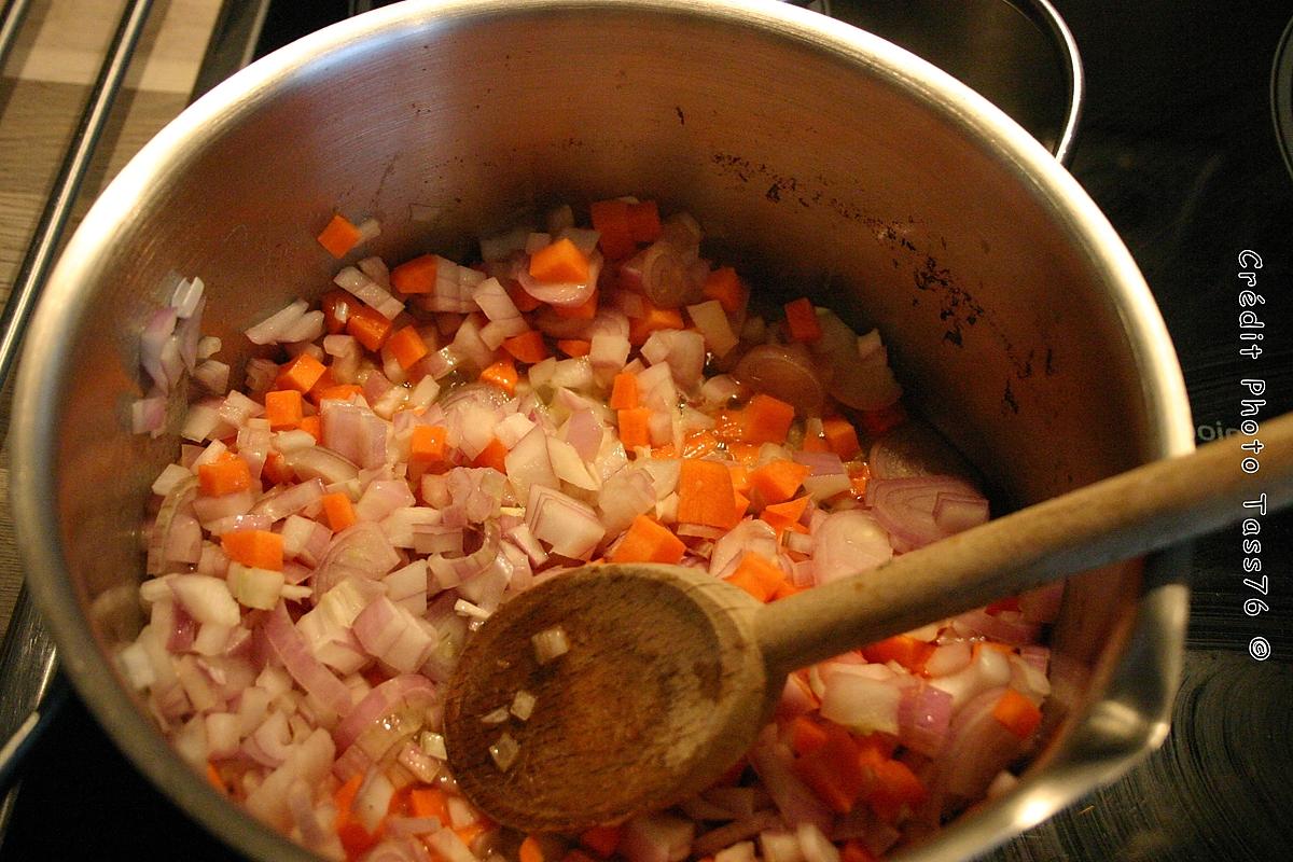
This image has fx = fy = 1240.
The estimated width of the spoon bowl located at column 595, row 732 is 0.048 meters.
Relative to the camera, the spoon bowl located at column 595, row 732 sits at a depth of 0.239 meters.
